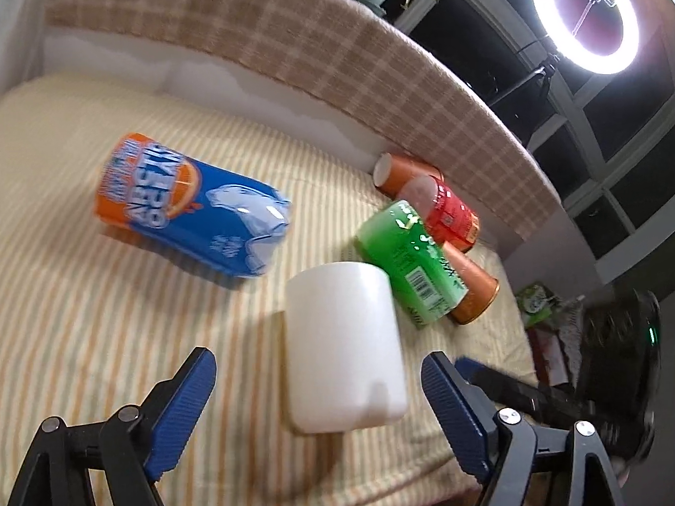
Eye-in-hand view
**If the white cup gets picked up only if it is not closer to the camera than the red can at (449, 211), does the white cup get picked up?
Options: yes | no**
no

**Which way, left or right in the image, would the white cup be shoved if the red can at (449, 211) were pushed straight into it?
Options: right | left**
left

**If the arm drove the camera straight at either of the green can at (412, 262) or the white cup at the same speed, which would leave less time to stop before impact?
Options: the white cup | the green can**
the white cup

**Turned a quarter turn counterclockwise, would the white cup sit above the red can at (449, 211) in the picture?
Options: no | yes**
no

